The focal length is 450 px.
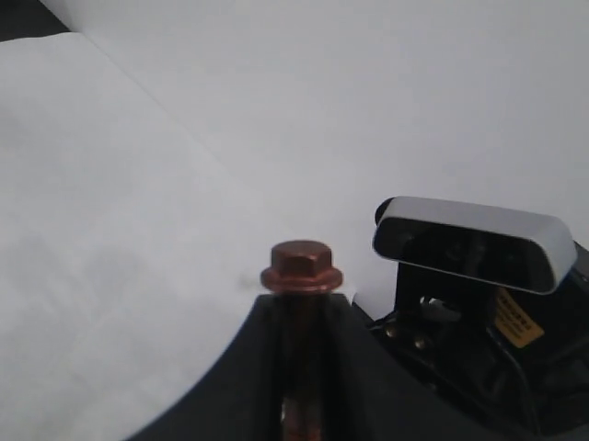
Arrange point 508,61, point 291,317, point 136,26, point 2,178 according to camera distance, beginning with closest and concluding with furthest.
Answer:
point 291,317 → point 2,178 → point 508,61 → point 136,26

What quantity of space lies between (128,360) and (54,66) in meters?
0.396

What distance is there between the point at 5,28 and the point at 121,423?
20.00 inches

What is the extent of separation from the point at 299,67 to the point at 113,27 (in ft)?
0.898

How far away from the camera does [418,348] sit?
0.189m

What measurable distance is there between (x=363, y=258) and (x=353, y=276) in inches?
1.42

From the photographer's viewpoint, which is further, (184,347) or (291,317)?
(184,347)

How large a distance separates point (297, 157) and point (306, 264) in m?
0.538

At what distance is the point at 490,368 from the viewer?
0.191m

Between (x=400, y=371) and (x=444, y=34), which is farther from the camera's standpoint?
(x=444, y=34)

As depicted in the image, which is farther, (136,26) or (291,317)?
(136,26)

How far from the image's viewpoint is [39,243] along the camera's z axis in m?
0.404

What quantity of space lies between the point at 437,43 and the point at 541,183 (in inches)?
8.20

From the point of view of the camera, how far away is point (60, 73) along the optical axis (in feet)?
1.901

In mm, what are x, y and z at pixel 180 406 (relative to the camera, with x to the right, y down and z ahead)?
(-17, 31, 70)

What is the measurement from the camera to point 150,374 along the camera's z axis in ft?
1.307

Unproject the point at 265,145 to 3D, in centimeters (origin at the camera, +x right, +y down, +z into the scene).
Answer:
(-4.2, -7.9, 64.3)

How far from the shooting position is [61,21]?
66.8cm

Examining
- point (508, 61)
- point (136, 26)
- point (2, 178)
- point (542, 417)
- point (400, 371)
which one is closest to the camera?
point (400, 371)

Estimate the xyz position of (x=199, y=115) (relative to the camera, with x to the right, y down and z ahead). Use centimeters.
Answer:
(-13.8, -12.3, 65.5)

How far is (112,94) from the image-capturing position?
2.078 ft

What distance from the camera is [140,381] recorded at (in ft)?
1.269

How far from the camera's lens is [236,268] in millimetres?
572
